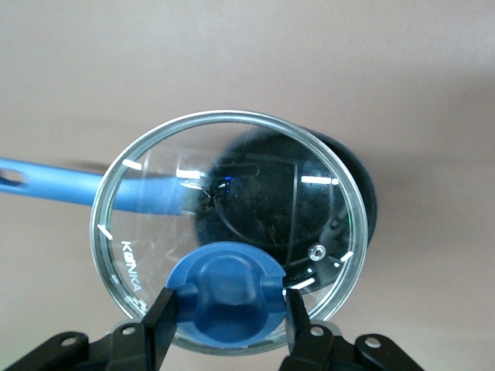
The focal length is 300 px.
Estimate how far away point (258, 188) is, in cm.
19.3
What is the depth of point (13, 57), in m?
0.31
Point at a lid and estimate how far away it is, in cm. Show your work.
Location: (237, 178)
Opposite edges: (92, 213), (366, 216)
Size in pixels = √((366 - 92)² + (216 - 213)²) = 274 px
Real size ≈ 16.6 cm
Depth = focal length × real size / size in pixels = 300 × 16.6 / 274 = 18.2 cm
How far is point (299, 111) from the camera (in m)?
0.32
